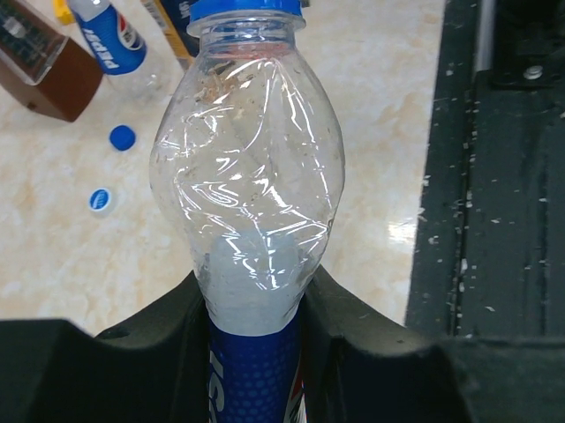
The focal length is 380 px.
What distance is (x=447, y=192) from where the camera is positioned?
0.369 metres

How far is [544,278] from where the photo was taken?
323 millimetres

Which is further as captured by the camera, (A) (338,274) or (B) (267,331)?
(A) (338,274)

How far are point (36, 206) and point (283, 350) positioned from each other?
455 millimetres

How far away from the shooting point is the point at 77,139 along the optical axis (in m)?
0.470

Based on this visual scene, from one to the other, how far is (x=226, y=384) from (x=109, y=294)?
1.082ft

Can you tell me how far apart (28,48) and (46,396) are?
1.673ft

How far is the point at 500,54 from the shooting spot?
0.400 meters

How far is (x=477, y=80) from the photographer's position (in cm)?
40.3

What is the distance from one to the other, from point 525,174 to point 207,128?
1.169 ft

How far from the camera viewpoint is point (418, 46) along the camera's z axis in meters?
0.432

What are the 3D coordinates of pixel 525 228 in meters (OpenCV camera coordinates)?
(0.209, 0.015, 0.340)

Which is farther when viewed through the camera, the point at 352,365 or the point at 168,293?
the point at 168,293

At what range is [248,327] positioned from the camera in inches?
3.75

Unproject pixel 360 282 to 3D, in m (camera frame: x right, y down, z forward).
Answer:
(0.070, 0.064, 0.350)

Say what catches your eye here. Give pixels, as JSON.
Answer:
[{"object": "crumpled clear bottle", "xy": [248, 176]}]

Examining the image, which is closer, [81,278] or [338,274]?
[338,274]

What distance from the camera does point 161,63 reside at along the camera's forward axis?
0.463 meters
